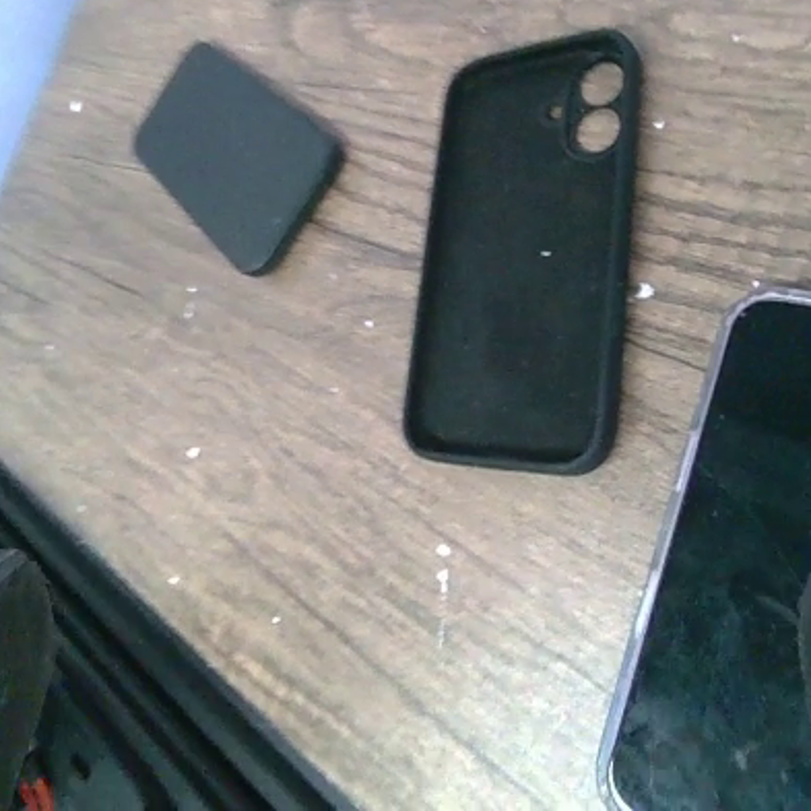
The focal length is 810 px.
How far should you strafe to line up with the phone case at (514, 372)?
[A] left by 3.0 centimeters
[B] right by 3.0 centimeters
B
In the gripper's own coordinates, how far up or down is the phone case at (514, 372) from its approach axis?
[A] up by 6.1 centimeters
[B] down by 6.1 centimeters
B
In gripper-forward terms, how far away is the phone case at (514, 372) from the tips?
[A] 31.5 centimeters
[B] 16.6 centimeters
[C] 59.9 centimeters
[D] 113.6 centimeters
B
